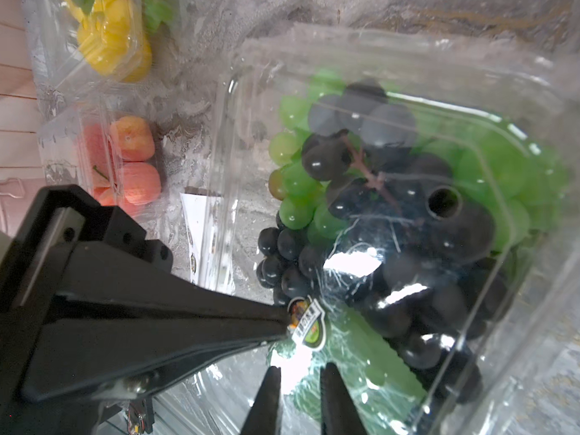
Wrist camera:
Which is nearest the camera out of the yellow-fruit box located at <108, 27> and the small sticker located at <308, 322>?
the small sticker
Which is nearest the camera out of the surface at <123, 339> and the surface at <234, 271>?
the surface at <123, 339>
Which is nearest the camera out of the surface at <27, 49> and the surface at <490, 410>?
the surface at <490, 410>
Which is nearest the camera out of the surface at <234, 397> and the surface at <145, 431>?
the surface at <234, 397>
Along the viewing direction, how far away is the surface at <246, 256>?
262 mm
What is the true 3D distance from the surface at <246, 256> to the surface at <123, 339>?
174 mm
